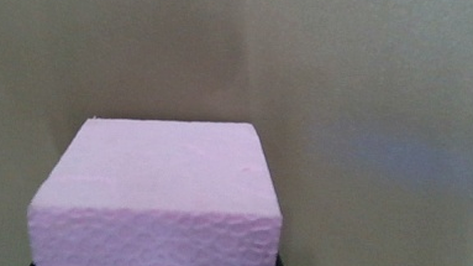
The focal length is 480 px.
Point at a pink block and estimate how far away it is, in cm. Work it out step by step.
Pixel: (156, 215)
Opposite edges: (32, 248), (277, 248)
Apparent size = 277 - 32 = 245 px
Physical size ≈ 5.9 cm
Depth = focal length * physical size / apparent size = 480 * 5.9 / 245 = 11.6 cm
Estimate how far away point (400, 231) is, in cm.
17.1
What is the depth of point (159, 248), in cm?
11.3
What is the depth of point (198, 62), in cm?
16.8
